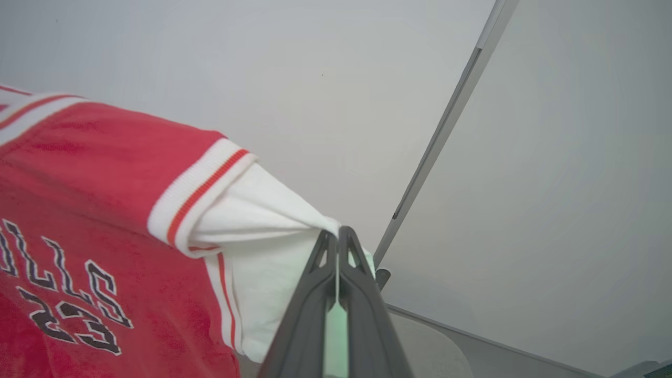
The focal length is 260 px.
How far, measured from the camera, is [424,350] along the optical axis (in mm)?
460

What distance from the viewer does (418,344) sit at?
18.34 inches

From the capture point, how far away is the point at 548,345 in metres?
0.722

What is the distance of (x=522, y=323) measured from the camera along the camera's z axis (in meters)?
0.697
